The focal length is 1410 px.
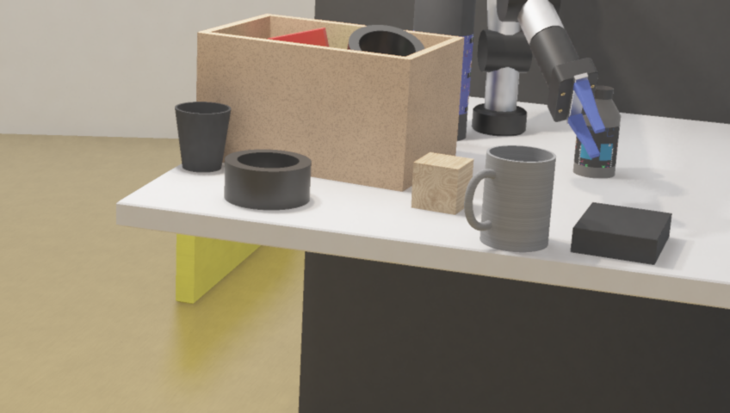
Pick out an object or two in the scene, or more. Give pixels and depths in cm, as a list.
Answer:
- box [621, 233]: 156.3 cm

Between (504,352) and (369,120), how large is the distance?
32.19 inches

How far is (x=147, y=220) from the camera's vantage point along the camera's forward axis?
1679mm

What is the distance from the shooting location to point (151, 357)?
112.63 inches

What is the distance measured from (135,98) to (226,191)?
293.1cm

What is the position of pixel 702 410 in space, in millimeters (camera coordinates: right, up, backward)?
(574, -348, -2407)

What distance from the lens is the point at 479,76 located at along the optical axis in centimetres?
235.7

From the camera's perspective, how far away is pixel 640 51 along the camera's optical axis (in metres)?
2.276

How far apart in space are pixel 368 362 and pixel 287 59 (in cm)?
88.5

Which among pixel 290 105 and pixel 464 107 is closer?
pixel 290 105

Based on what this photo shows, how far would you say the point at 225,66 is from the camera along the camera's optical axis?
72.65 inches

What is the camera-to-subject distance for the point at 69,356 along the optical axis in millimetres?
2844

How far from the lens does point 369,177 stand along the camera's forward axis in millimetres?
1802

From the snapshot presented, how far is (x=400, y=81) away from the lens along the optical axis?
1.753 metres

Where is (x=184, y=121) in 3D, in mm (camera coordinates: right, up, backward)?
(-230, 108, -1806)

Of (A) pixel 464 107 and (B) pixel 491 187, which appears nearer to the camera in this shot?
(B) pixel 491 187

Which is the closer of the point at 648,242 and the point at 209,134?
the point at 648,242

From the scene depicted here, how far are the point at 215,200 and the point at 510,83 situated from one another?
586 mm
